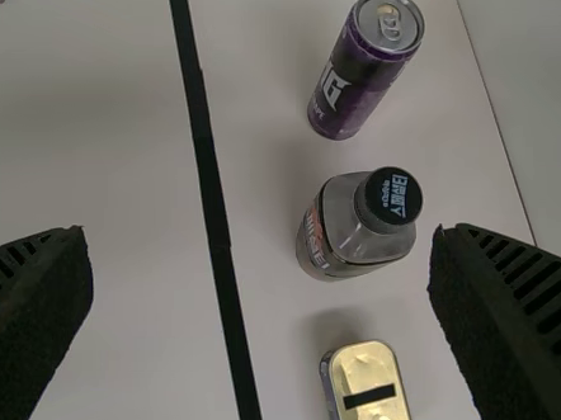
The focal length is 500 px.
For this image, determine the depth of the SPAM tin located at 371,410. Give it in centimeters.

It's roughly 38 cm from the lens.

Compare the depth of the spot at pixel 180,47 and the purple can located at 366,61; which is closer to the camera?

The purple can located at 366,61 is closer to the camera.

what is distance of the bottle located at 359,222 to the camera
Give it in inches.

13 in from the camera.

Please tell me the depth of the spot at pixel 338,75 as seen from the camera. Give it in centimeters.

It's roughly 40 cm from the lens.

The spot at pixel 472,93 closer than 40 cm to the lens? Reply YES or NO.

NO

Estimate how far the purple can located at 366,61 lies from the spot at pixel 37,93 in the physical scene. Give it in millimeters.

~299 mm

